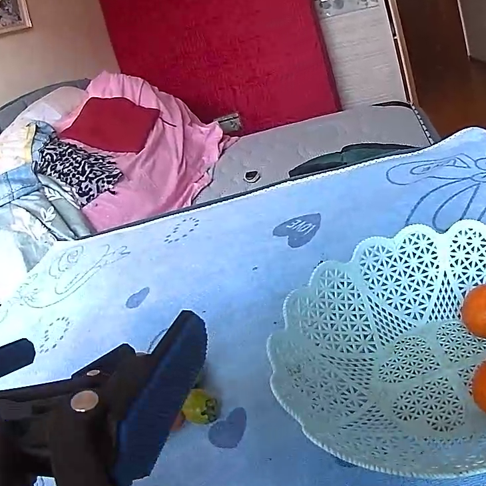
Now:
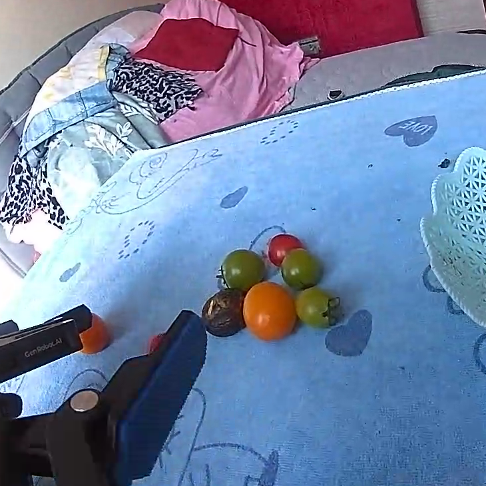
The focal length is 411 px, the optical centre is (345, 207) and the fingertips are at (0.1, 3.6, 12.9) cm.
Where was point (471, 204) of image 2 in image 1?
[326, 313]
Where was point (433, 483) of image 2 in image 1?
out of view
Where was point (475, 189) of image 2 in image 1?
[330, 299]
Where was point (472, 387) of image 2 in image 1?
[327, 475]
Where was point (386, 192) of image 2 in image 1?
[267, 294]
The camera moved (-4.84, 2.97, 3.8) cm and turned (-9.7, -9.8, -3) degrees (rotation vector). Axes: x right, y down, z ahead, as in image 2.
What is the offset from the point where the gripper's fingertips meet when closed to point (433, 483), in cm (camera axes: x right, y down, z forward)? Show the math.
In image 1: out of view, so can't triangulate
Depth ~ 16.2 cm
Right of the camera ~ 4.2 cm
Down from the camera ~ 13.3 cm
Offset = (right, down, depth) - fingertips = (4.2, 13.3, 16.2) - (0.1, 3.6, 12.9) = (4.1, 9.7, 3.3) cm
Between the fingers? no
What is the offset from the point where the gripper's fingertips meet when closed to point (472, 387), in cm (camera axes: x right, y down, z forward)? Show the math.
In image 1: (327, 475)
Lens distortion: too large to triangulate
Depth ~ 19.8 cm
Right of the camera ~ 6.8 cm
Down from the camera ~ 9.7 cm
Offset = (right, down, depth) - fingertips = (6.8, 9.7, 19.8) - (0.1, 3.6, 12.9) = (6.7, 6.1, 6.9) cm
Between the fingers? no
